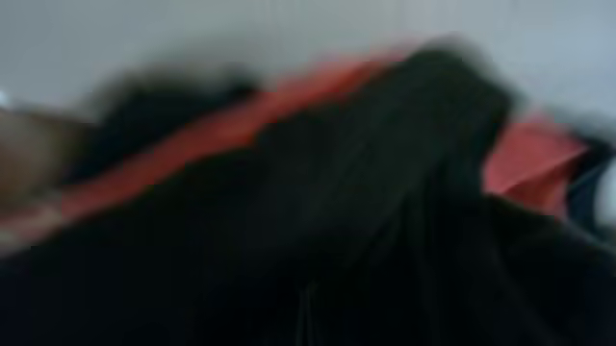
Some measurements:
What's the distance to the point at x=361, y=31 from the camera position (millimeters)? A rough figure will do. 296mm
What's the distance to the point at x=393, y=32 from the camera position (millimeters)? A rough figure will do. 297mm
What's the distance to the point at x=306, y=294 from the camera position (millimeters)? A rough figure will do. 75mm
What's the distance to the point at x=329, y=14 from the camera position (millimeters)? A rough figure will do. 289mm
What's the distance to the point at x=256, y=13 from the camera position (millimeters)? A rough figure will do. 281mm
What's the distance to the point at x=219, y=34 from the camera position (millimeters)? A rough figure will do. 280mm
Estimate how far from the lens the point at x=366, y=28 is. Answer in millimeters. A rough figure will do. 296mm
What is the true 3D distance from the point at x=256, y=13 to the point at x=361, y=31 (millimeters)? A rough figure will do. 99mm
